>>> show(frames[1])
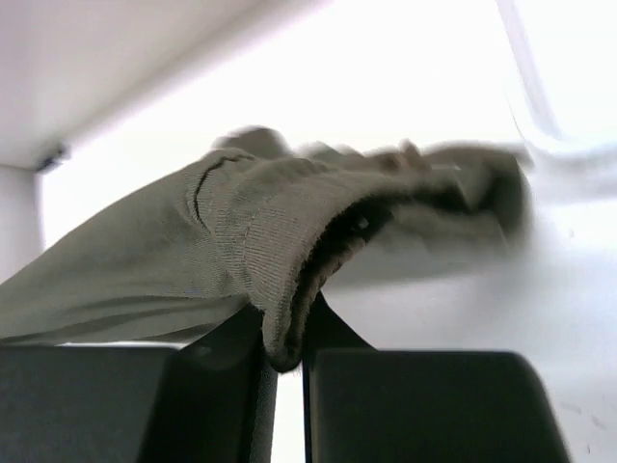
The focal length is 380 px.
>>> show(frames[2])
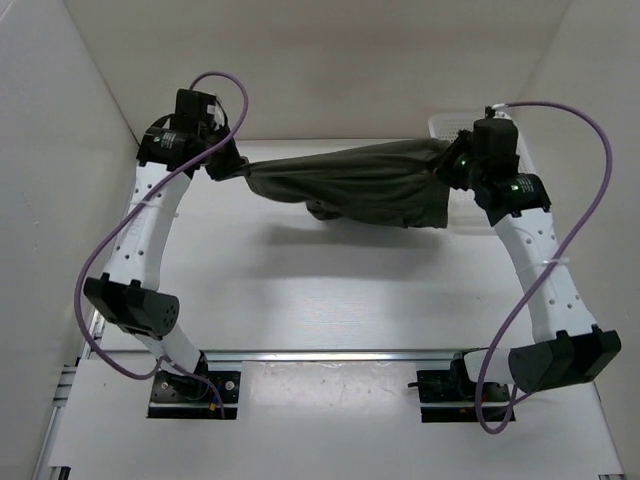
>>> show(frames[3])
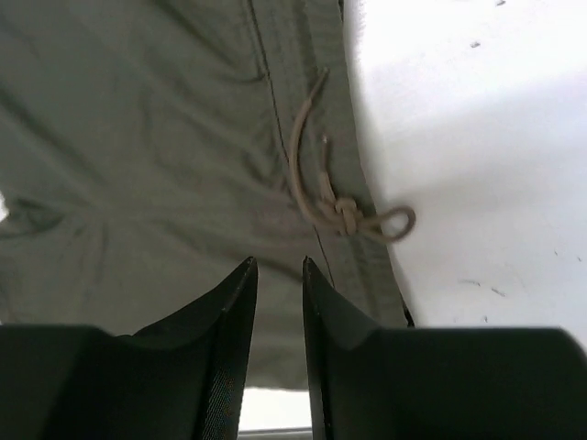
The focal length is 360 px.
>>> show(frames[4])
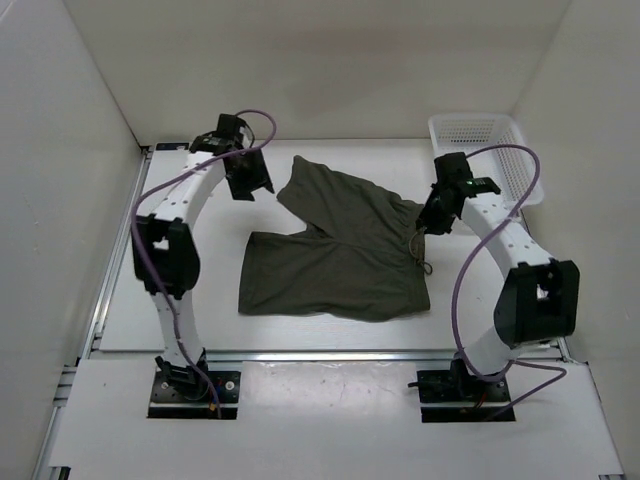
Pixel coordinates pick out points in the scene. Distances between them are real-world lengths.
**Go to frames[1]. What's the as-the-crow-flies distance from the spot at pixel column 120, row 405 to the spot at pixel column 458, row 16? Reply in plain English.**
My estimate is 502 mm.

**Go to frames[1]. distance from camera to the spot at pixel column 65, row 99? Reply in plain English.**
About 627 mm.

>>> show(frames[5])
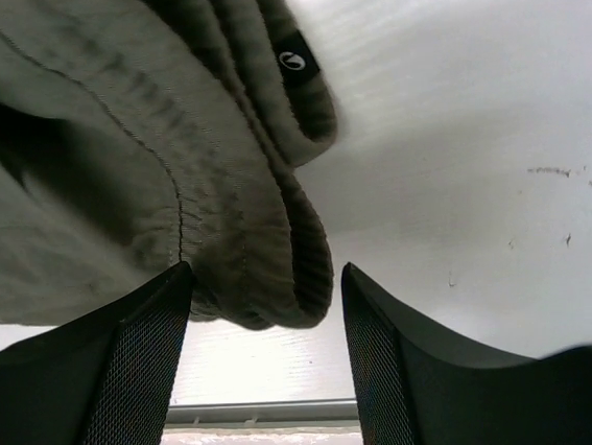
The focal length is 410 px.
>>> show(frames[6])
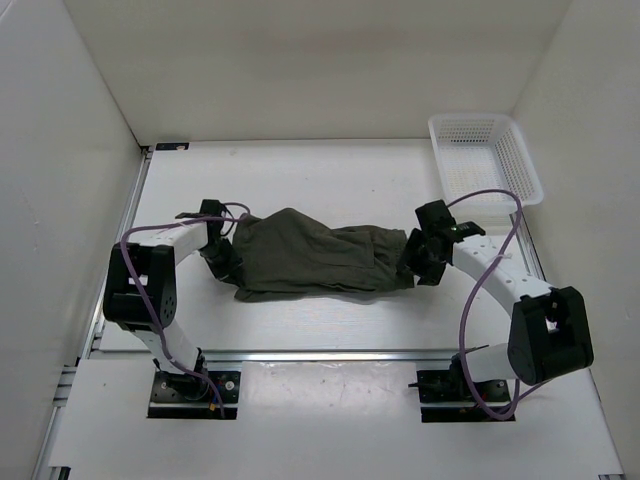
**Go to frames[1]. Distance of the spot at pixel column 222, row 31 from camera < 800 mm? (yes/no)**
yes

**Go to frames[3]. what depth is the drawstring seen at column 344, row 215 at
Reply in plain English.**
Its depth is about 239 mm.

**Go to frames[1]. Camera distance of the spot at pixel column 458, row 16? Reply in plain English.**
Depth: 419 mm.

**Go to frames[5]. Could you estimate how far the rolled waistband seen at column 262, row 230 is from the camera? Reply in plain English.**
That's 148 mm.

